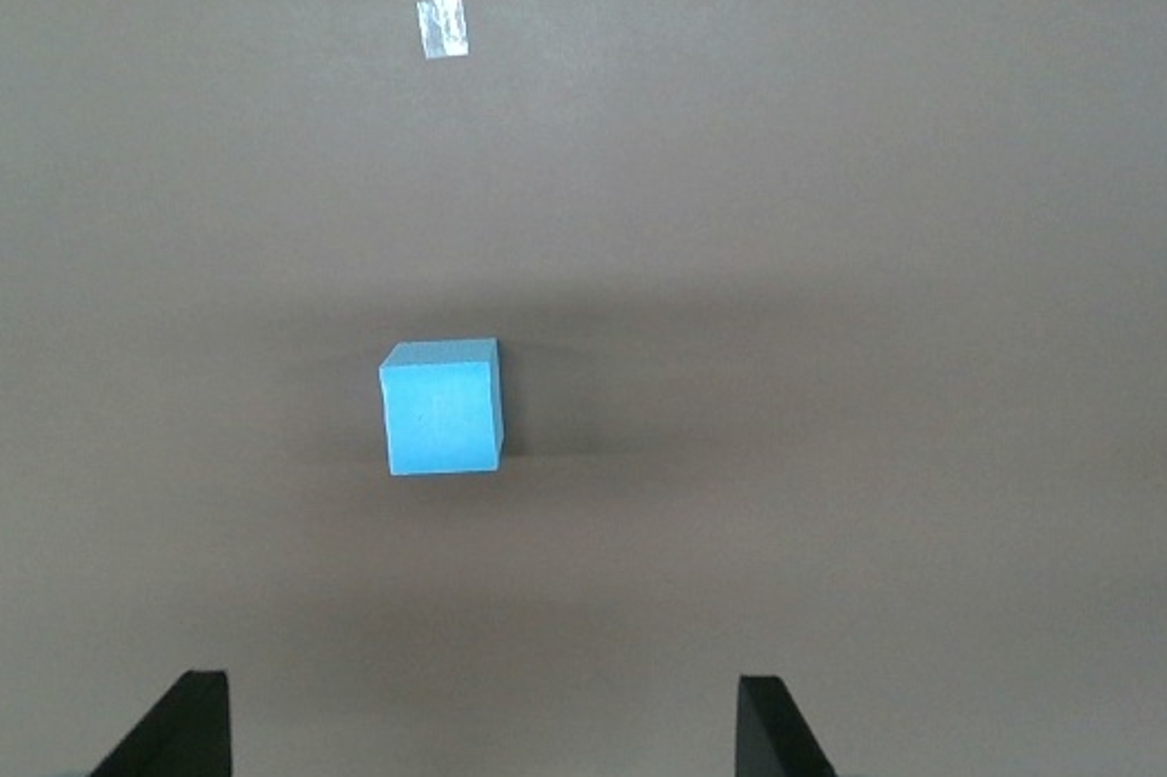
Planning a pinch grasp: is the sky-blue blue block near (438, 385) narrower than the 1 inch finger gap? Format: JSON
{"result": false}
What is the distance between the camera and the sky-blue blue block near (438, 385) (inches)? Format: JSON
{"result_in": 17.6}
